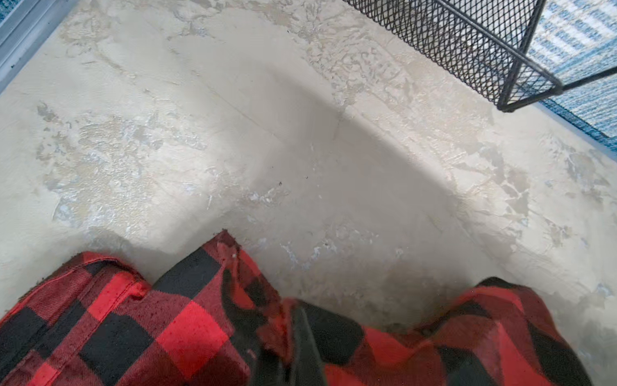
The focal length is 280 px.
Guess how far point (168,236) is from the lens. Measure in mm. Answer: 222 mm
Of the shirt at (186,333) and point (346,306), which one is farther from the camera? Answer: point (346,306)
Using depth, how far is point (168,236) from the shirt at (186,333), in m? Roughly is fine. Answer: 0.07 m
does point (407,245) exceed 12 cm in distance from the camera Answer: yes
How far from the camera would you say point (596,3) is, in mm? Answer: 253 mm
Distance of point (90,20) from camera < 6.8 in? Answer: no
